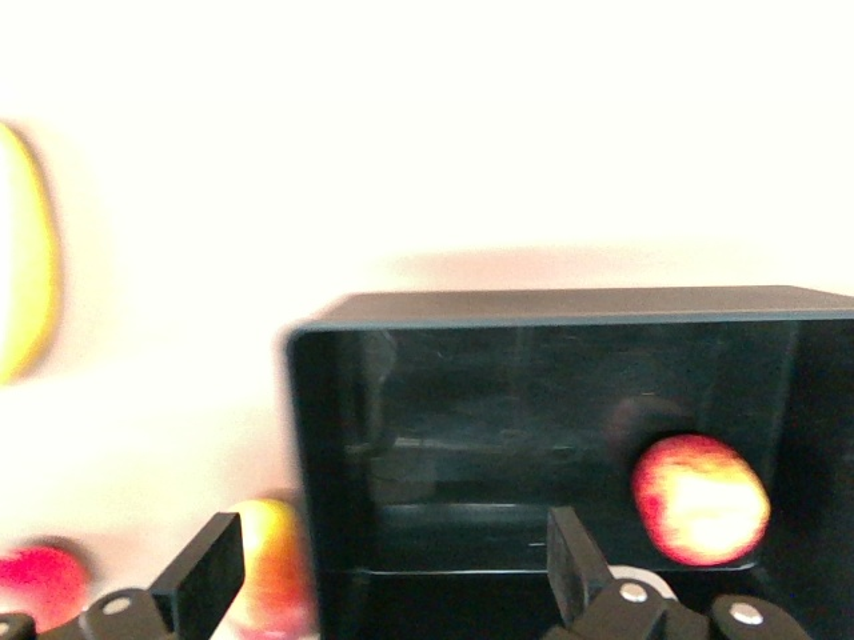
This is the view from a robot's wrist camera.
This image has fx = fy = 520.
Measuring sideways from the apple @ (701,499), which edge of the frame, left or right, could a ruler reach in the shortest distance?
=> right
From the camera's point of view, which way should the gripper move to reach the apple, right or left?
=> right
